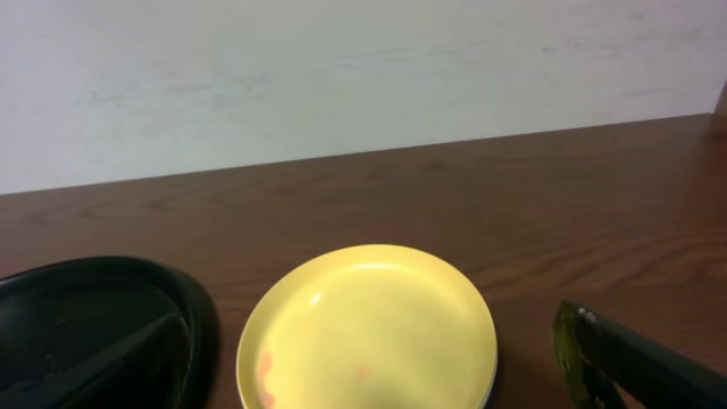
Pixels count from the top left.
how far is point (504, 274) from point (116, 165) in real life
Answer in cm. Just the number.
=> 64.1
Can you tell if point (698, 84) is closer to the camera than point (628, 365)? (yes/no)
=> No.
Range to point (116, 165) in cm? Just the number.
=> 63.2
